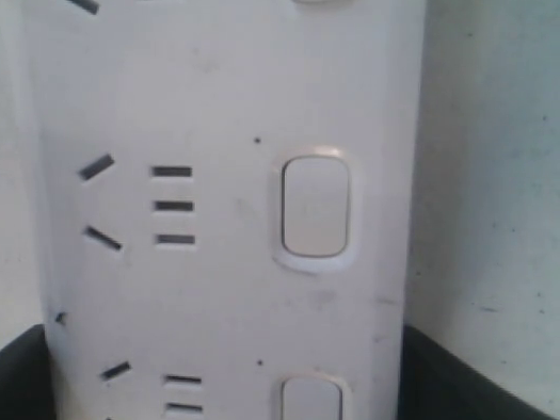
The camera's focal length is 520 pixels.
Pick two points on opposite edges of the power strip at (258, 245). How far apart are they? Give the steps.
Actual span ≈ 6.0 cm
Endpoints: (40, 245), (405, 245)
Span in pixels = 405 - 40 = 365 px
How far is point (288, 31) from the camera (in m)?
0.072
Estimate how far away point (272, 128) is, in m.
0.076
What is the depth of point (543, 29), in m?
0.090
